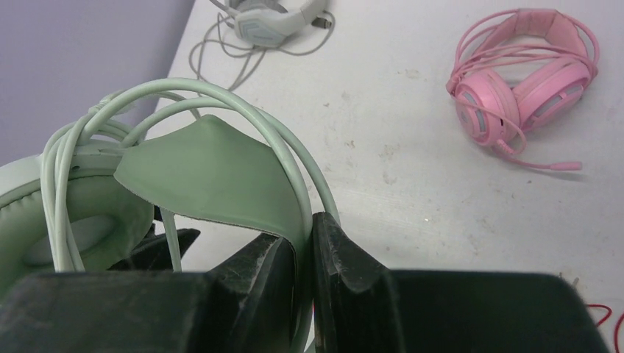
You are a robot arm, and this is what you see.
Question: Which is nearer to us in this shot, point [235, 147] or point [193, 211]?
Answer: point [193, 211]

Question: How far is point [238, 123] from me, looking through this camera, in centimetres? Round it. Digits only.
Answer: 67

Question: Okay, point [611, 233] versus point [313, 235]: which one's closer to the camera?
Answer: point [313, 235]

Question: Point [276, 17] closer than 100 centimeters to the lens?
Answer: yes

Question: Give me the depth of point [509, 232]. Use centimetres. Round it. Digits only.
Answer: 44

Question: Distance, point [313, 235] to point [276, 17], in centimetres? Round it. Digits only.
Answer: 59

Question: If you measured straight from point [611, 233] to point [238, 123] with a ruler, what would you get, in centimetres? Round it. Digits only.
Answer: 62

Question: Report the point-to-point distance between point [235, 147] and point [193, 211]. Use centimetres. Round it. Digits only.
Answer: 3

